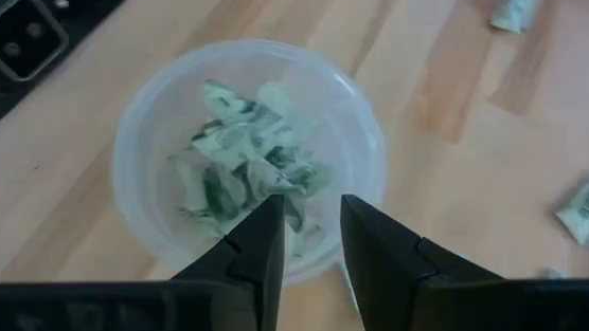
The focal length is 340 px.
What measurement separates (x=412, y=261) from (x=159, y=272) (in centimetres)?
16.6

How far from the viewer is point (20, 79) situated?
21.0 centimetres

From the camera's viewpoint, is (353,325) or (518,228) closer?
(353,325)

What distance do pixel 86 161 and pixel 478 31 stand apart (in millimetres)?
316

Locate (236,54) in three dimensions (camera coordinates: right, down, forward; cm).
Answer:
(-2.6, -5.0, 15.3)

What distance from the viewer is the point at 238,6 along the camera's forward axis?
0.894 ft

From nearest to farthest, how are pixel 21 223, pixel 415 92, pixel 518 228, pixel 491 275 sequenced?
1. pixel 491 275
2. pixel 21 223
3. pixel 518 228
4. pixel 415 92

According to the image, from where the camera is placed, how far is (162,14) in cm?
26.2

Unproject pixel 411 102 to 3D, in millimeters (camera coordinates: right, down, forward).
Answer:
(86, -47, 255)

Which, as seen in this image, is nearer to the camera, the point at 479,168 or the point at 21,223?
the point at 21,223

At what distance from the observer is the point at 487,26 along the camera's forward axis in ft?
0.96

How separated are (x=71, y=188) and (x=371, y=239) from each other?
197 mm

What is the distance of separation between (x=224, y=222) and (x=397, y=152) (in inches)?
5.20

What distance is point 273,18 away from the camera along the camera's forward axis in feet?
0.89

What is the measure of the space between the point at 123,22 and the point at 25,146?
11.3cm

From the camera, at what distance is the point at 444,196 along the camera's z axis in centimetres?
23.0

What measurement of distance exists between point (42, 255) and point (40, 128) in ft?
0.27

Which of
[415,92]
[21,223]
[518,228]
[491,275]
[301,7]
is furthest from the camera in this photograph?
[301,7]

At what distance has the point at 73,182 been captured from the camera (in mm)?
207

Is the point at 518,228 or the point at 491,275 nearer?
the point at 491,275

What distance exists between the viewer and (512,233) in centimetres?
22.5

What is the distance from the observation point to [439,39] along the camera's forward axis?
282mm

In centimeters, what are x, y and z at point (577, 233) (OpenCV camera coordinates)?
(18.2, 4.4, 22.7)
